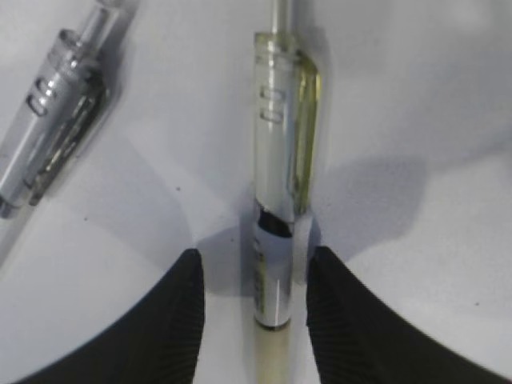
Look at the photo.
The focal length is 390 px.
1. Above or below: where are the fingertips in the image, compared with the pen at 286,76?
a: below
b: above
a
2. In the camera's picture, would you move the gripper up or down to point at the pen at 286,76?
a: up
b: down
a
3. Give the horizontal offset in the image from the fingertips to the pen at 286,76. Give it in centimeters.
right 0.8 cm
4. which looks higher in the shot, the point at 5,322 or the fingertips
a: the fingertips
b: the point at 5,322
a
